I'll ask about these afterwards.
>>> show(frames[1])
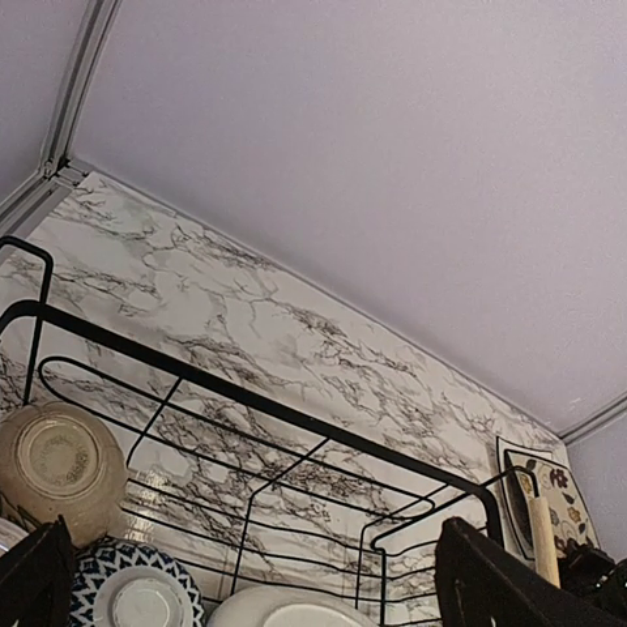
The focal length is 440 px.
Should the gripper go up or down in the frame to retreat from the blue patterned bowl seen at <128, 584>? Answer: up
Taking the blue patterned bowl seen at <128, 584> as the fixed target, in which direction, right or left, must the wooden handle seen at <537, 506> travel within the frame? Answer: left
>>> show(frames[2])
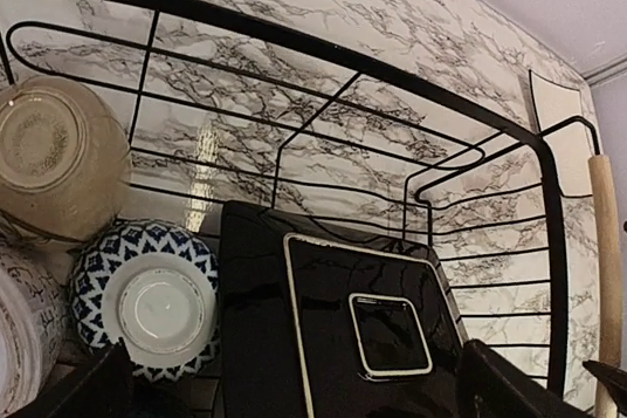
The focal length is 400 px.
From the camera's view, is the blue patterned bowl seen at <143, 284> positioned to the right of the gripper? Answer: no
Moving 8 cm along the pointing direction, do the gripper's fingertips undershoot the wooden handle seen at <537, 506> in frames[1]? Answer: yes
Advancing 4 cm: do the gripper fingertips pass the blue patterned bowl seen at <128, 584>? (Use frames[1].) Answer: no
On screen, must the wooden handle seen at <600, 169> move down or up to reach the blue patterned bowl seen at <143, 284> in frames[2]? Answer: down
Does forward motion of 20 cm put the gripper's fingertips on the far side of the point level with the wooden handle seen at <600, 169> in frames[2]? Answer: yes
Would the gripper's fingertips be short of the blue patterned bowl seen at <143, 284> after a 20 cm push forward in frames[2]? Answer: no
